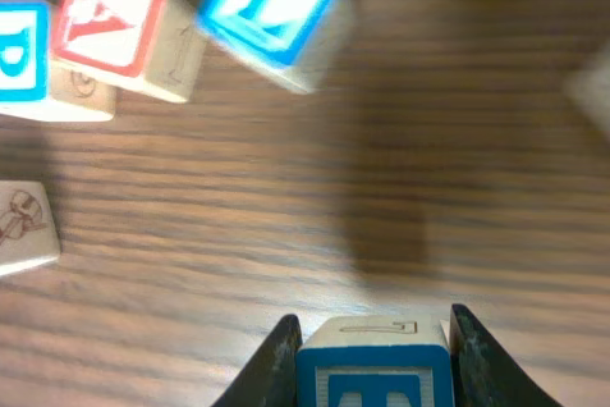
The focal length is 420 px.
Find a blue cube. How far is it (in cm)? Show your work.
Pixel: (3, 36)
Opposite edges: (4, 3), (4, 101)
Span in the image = 101 − 3 = 98 px
True span ≈ 2.9 cm
Depth = focal length × true span / span in the image = 420 × 2.9 / 98 = 12.4 cm
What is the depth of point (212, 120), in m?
0.15
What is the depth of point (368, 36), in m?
0.14
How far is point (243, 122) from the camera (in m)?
0.15
